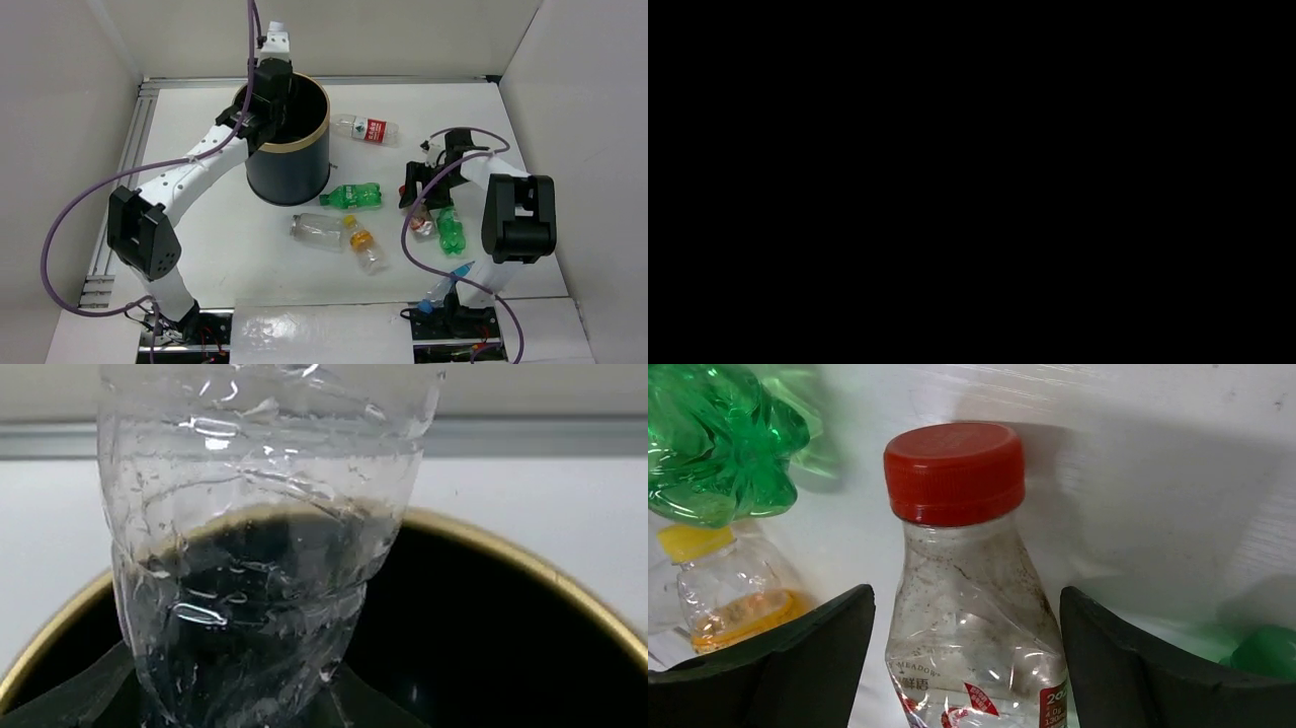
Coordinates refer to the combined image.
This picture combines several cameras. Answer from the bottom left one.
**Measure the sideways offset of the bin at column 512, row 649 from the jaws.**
Just about 0.098 m to the right.

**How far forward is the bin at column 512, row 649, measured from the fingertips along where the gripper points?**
0.027 m forward.

